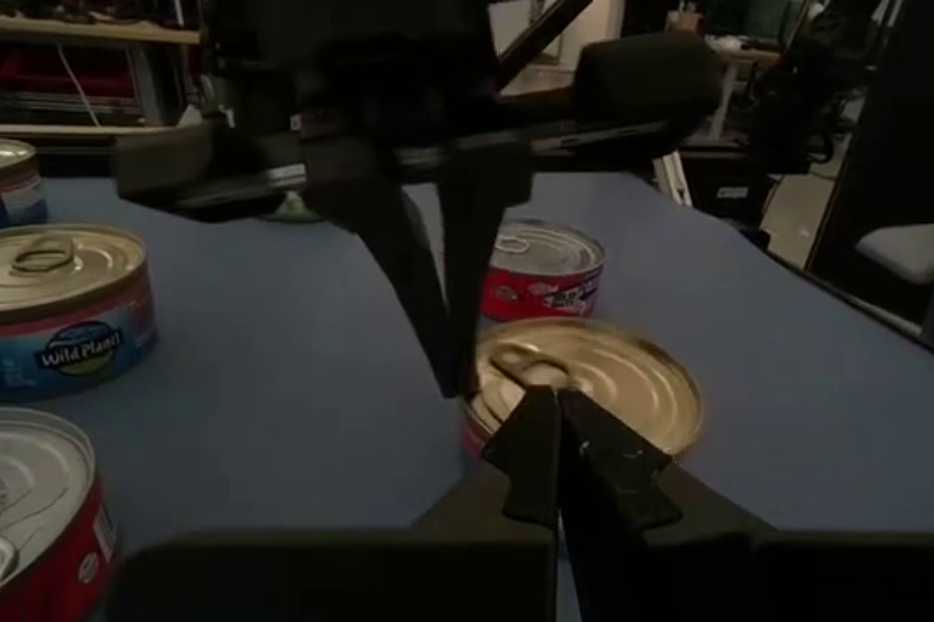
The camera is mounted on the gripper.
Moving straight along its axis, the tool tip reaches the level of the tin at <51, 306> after 4.1 in.
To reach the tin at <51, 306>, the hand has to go left.
